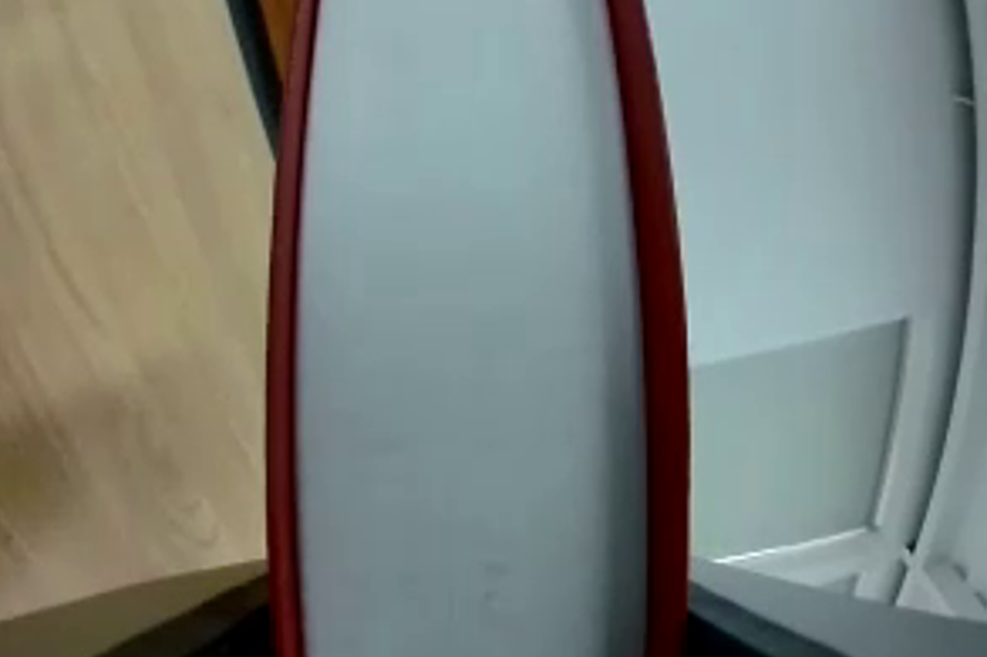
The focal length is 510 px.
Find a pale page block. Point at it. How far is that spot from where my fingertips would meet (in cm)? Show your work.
Where the fingertips would meet: at (504, 543), depth ~ 11.0 cm
Pale page block: at (466, 446), depth ~ 7.9 cm
Ahead = object depth - fingertip depth = 7.9 - 11.0 = -3.1 cm
Right of the fingertips ~ -0.8 cm
Down from the fingertips ~ -3.2 cm
Distance = sqrt(ahead**2 + right**2 + down**2) = sqrt((-3.1)**2 + (-0.8)**2 + (-3.2)**2) = 4.5 cm
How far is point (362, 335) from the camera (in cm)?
8.0
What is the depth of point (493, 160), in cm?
8.0
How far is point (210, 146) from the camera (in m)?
0.37
